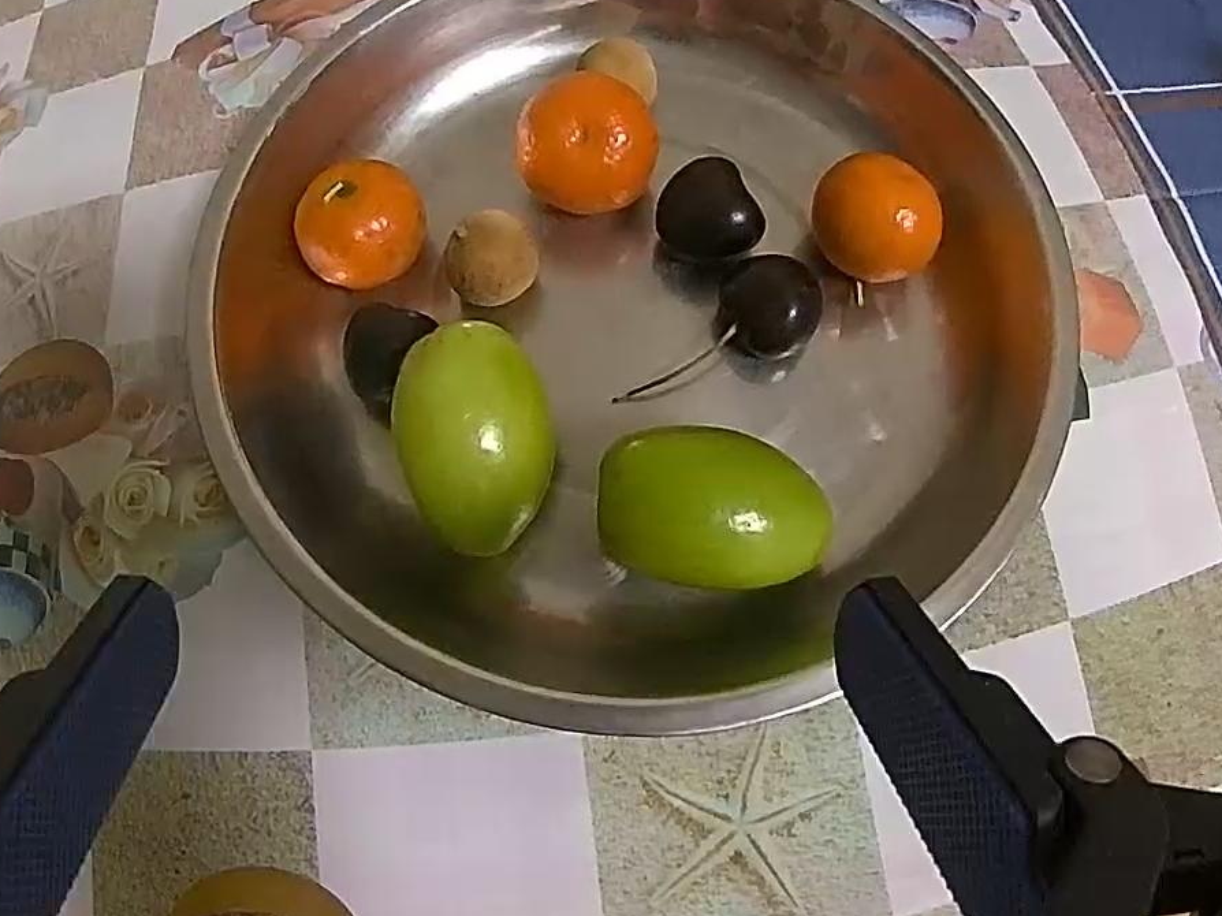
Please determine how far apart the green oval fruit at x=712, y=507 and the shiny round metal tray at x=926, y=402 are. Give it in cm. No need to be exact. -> 8
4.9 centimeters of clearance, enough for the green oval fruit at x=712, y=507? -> Yes
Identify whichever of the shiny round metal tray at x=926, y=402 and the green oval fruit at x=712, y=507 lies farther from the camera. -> shiny round metal tray
